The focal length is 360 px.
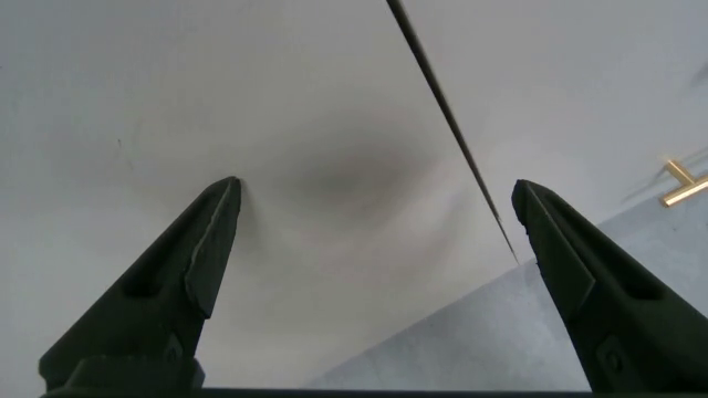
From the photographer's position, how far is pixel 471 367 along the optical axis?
49.7 cm
